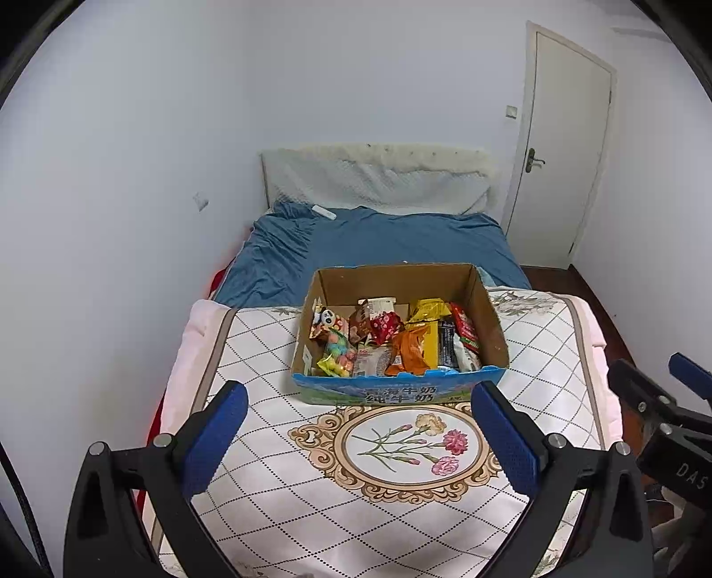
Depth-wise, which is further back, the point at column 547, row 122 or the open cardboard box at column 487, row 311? The point at column 547, row 122
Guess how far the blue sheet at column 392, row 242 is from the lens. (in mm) 1452 millimetres
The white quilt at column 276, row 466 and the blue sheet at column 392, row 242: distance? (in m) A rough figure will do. 1.28 metres
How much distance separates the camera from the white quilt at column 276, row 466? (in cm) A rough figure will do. 35 centimetres
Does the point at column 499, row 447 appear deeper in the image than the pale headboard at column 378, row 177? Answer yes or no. No
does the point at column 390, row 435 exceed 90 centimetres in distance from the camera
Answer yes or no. No
